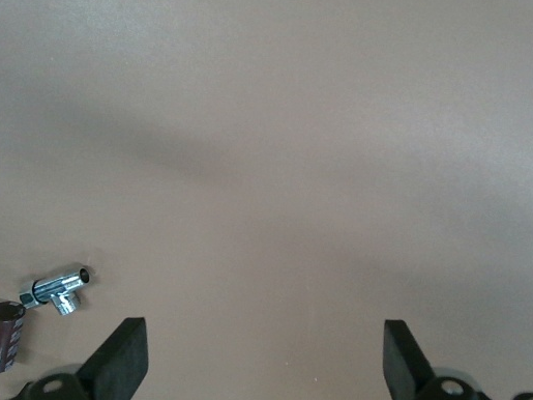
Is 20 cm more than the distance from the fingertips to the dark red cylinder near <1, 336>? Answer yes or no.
no
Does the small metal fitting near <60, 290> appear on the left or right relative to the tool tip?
left
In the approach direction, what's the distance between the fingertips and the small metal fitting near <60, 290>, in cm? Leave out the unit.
19.5
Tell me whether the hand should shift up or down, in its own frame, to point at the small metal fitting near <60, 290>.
down
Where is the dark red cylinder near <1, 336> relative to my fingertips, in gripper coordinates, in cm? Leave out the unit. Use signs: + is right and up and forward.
-25.6, -9.0, 19.5
